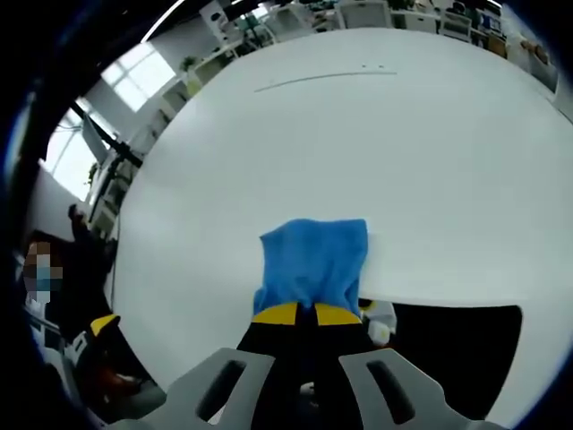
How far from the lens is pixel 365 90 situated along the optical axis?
0.23 metres

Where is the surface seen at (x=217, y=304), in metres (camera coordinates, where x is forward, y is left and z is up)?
(0.164, 0.079, -0.086)

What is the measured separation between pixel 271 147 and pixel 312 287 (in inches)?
7.40

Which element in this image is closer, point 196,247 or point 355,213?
point 355,213

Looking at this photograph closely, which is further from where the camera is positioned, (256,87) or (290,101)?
(256,87)

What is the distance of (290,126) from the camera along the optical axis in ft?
0.79

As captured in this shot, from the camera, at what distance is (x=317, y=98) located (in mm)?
253

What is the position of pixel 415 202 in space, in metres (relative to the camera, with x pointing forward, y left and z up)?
(0.140, -0.104, 0.013)

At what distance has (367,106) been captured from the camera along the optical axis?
21.1 centimetres

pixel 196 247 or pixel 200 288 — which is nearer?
pixel 200 288

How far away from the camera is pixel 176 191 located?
28.1cm

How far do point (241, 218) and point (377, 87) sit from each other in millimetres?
280

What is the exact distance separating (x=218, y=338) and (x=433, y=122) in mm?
344

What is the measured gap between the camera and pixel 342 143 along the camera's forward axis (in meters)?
0.20

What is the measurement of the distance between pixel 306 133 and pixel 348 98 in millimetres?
97

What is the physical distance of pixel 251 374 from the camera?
0.156 feet

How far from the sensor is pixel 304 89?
0.925 ft

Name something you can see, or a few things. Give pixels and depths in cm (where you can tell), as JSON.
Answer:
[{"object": "cloth", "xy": [313, 264], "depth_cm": 11.0}, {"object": "dark mirror", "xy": [448, 355]}]
